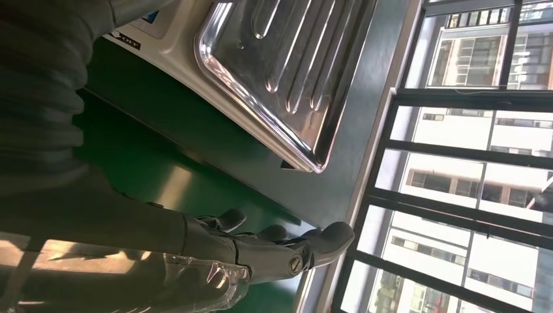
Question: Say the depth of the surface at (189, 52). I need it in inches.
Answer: Around 7.7 in.

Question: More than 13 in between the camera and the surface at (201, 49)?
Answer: No.

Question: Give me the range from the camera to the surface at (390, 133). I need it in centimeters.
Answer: Around 250.3 cm.

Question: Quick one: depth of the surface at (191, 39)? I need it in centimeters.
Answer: Around 19.5 cm.

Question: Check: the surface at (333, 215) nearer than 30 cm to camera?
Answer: No.

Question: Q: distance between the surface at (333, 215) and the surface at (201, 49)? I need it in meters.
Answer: Around 0.487 m.

